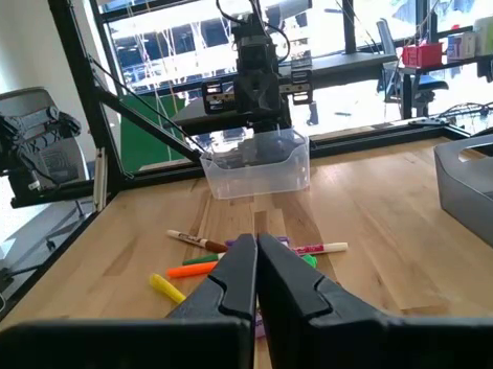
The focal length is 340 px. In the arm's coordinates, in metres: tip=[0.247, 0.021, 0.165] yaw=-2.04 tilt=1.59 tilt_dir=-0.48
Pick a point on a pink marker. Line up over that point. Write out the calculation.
Pink marker: at (332, 247)
Spot straight below the gripper: below the image
Error right in the image ≈ 0.085 m
Error up in the image ≈ 0.270 m
Image right, in the arm's axes = (cos(yaw), sin(yaw)) = (cos(-2.04), sin(-2.04)) = (-0.452, -0.892)
Image up, in the arm's axes = (-sin(yaw), cos(yaw)) = (0.892, -0.452)
Move = error right × image right + error up × image up = 0.085 × (-0.452, -0.892) + 0.270 × (0.892, -0.452) = (0.202, -0.198) m
Target = tip + move = (0.247, 0.021) + (0.202, -0.198) = (0.449, -0.177) m
Length of the move = √(0.202² + (-0.198)²) = 0.283 m
Lined up before moving (within 0.02 m)? 0.283 ≥ 0.02, so no
